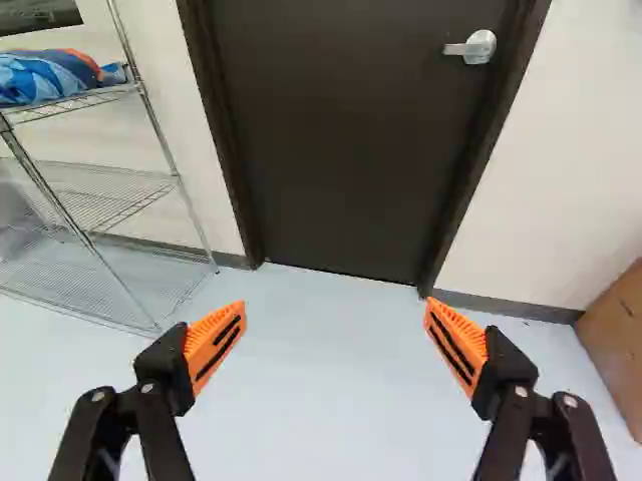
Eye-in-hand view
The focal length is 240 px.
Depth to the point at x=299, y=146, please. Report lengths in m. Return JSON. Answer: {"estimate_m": 0.879}
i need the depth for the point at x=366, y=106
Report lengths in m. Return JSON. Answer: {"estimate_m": 0.750}
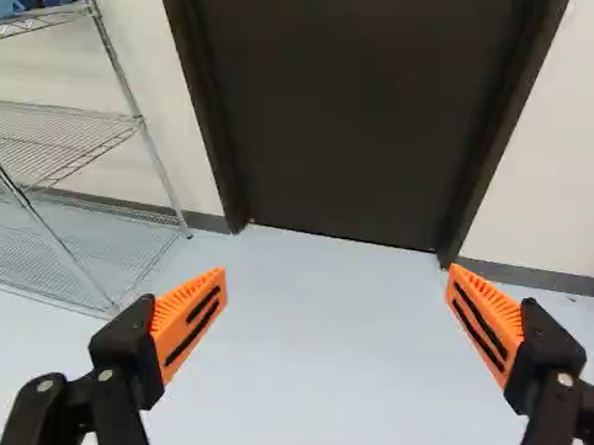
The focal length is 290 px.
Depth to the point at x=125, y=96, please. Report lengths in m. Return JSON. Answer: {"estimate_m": 0.938}
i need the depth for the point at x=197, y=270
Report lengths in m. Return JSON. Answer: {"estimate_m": 1.182}
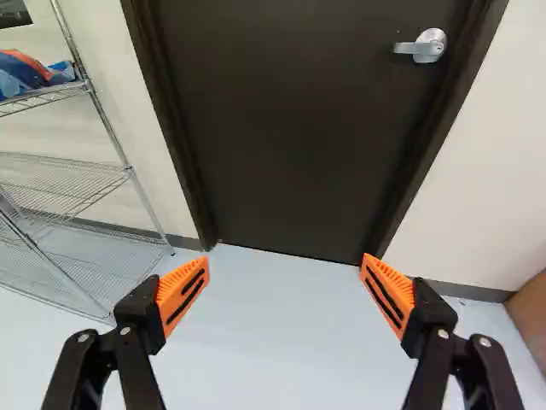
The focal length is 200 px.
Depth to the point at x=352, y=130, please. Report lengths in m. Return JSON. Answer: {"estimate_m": 0.666}
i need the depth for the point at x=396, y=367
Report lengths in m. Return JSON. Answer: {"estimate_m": 0.773}
